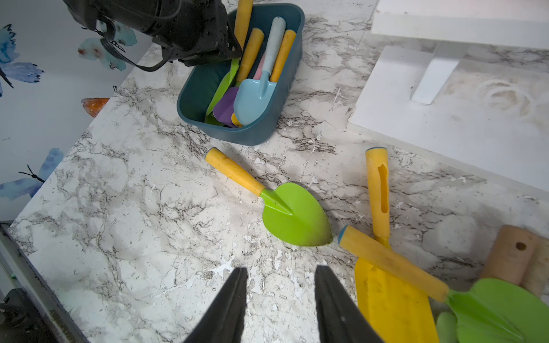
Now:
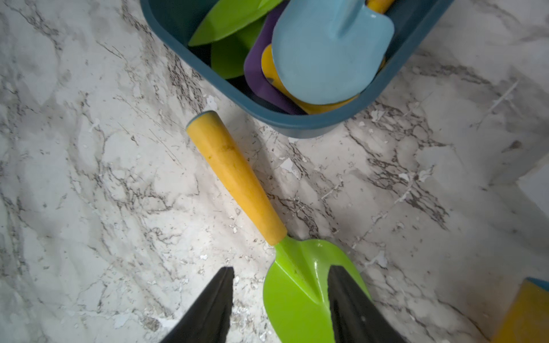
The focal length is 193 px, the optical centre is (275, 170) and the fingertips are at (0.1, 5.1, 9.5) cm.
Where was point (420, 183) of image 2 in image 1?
[318, 141]
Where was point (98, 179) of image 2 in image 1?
[160, 213]
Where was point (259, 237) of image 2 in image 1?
[254, 198]
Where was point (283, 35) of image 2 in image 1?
[238, 106]
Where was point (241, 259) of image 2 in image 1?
[248, 214]
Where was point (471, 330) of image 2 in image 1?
[364, 190]
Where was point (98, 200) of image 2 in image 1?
[162, 224]
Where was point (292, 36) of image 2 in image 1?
[242, 104]
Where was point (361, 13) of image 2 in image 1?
[268, 84]
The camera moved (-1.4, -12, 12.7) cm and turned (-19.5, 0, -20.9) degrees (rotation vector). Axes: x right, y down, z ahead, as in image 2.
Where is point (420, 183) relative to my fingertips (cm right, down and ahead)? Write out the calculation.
Match in image 1: (318, 141)
Lens distortion: small
Without the rotation = (318, 141) rotated by (19.5, 0, 20.9) degrees = (343, 89)
Parallax in y = 89 - 183 = -94 px
Pixels from centre = 89 - 170 = -81 px
Depth = (focal length * move down - pixels from centre * move ahead) / parallax = (193 * (-12) - (-81) * 12.7) / (-94) = (-2316 - (-1028.7)) / (-94) = -1287.3 / (-94) = 13.7 cm
Right of the camera = (x - centre x) * depth / focal length = (420 - 275) * 13.7 / 193 = 10.3 cm
Down from the camera = (y - centre y) * depth / focal length = (183 - 170) * 13.7 / 193 = 0.9 cm
From the fingertips = (right, down, depth) - fingertips = (10.3, 0.9, 13.7) - (0.1, 5.1, 9.5) = (10.2, -4.2, 4.2) cm
If I closed now, would that point be between the fingertips? no
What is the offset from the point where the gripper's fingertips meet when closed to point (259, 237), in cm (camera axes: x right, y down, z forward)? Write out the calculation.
Match in image 1: (254, 198)
Lens distortion: small
Without the rotation = (254, 198) rotated by (19.5, 0, 20.9) degrees = (257, 124)
Parallax in y = 124 - 237 = -113 px
Pixels from centre = 124 - 170 = -46 px
Depth = (focal length * move down - pixels from centre * move ahead) / parallax = (193 * (-12) - (-46) * 12.7) / (-113) = (-2316 - (-584.2)) / (-113) = -1731.8 / (-113) = 15.3 cm
Right of the camera ~ -1.3 cm
Down from the camera ~ 5.0 cm
From the fingertips = (right, down, depth) - fingertips = (-1.3, 5.0, 15.3) - (0.1, 5.1, 9.5) = (-1.4, -0.1, 5.8) cm
If I closed now, would that point be between the fingertips? no
